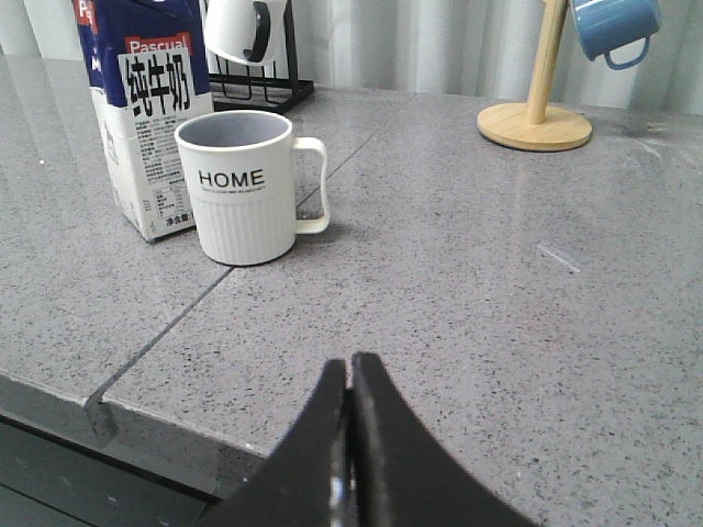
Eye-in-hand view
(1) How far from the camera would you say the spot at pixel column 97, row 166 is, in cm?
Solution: roughly 57.5 cm
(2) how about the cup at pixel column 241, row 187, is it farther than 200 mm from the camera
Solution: yep
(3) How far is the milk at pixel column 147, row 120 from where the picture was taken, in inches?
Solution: roughly 15.4 in
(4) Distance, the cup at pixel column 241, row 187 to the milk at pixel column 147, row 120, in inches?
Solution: roughly 3.5 in
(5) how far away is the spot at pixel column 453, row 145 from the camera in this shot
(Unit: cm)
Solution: roughly 60.9 cm
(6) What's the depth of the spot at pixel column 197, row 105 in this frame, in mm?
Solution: roughly 410 mm
